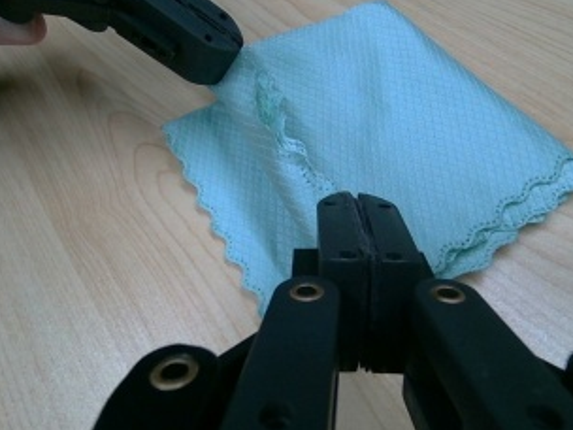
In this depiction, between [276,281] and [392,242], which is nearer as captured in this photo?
[392,242]

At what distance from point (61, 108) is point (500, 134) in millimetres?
206

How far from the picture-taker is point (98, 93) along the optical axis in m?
0.216

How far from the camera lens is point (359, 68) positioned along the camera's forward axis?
6.72 inches

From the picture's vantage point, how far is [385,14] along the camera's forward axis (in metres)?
0.184

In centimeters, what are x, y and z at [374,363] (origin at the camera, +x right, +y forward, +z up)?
(1.7, 7.9, -2.9)

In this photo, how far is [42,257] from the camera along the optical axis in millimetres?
166

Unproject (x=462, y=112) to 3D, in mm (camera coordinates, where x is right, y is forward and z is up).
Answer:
(69, 154, 40)

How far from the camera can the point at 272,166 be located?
5.95 inches

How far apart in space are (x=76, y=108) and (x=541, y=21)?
23.2 centimetres

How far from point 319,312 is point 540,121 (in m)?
0.142

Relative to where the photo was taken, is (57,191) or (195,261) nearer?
(195,261)

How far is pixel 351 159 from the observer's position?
0.146m

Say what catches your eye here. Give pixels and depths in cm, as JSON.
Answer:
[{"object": "cloth", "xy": [392, 131], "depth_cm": 15.3}, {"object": "wooden table", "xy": [42, 272], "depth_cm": 16.2}]

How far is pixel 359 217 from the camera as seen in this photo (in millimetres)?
94

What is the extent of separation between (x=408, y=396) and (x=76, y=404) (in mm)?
107

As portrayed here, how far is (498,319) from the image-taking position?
0.200 feet
